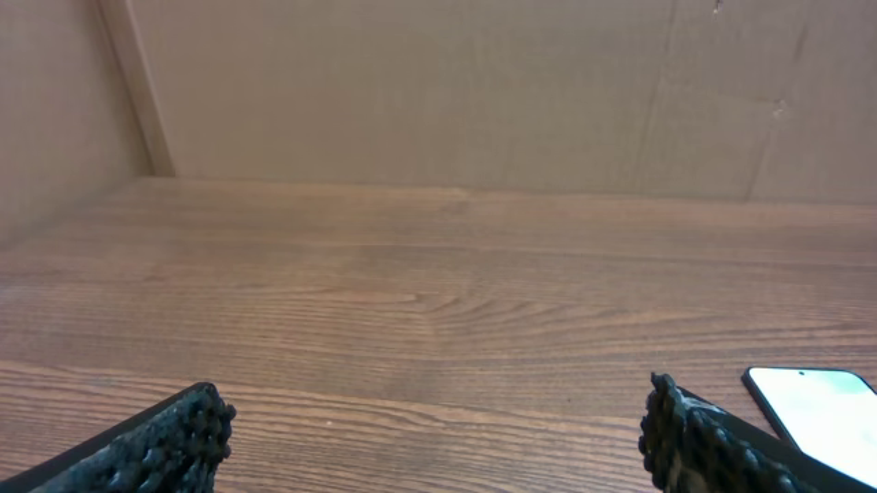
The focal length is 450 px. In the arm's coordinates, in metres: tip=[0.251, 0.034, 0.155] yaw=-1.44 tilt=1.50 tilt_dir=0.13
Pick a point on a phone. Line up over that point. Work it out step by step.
Phone: at (817, 401)
Going straight down, the gripper lands: below the image
Gap right in the image ≈ 0.249 m
Gap up in the image ≈ 0.136 m
Image right, in the arm's axes = (cos(yaw), sin(yaw)) = (cos(-1.44), sin(-1.44)) = (0.130, -0.991)
Image up, in the arm's axes = (-sin(yaw), cos(yaw)) = (0.991, 0.130)
Move = gap right * image right + gap up * image up = 0.249 * (0.130, -0.991) + 0.136 * (0.991, 0.130) = (0.167, -0.229) m
Goal = tip + move = (0.251, 0.034) + (0.167, -0.229) = (0.418, -0.195) m
Distance to move = sqrt(0.167^2 + (-0.229)^2) = 0.283 m
Lined up before the move (within 0.02 m)? 0.283 >= 0.02, so no
